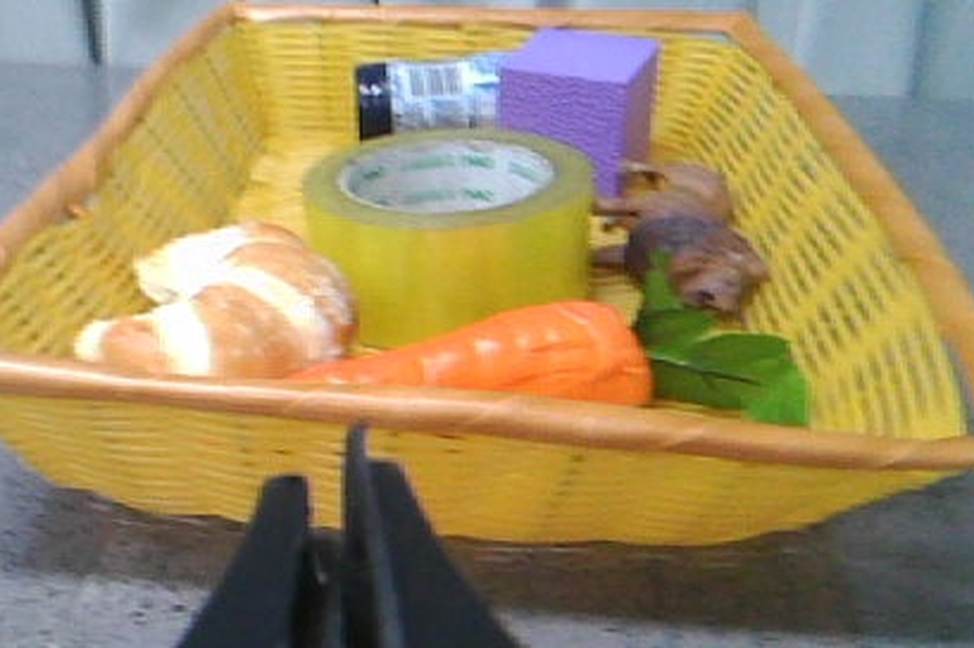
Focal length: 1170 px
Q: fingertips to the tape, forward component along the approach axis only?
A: 28.3 centimeters
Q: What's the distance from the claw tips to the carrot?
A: 25.4 centimeters
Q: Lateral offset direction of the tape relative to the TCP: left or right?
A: right
